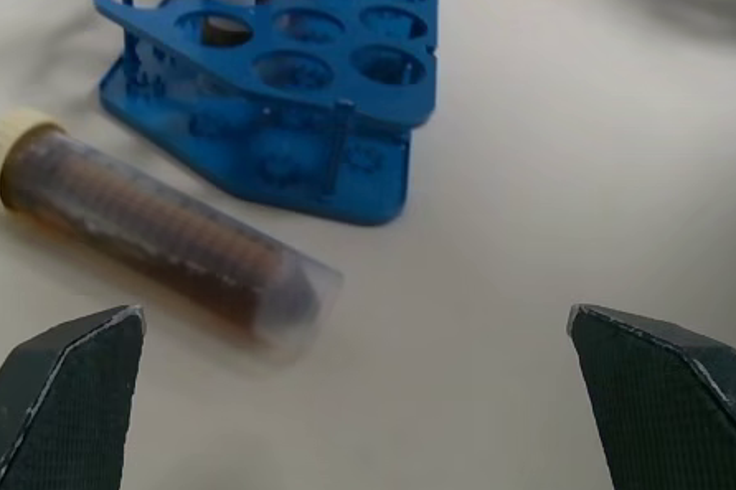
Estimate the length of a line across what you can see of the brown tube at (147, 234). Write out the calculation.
Real size ~ 2.8 cm
Endpoints: (130, 267), (172, 188)
Size in the image = sqrt((172 - 130)**2 + (267 - 188)**2) = 89 px
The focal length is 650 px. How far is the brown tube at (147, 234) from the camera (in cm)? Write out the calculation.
Distance = focal length * real size / size in the image = 650 * 2.8 / 89 = 20.4 cm
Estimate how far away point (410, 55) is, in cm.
23.8
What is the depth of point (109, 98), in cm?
25.7
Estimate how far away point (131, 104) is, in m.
0.257
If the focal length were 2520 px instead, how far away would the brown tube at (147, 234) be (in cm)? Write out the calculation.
Distance = focal length * real size / size in the image = 2520 * 2.8 / 89 = 79.3 cm
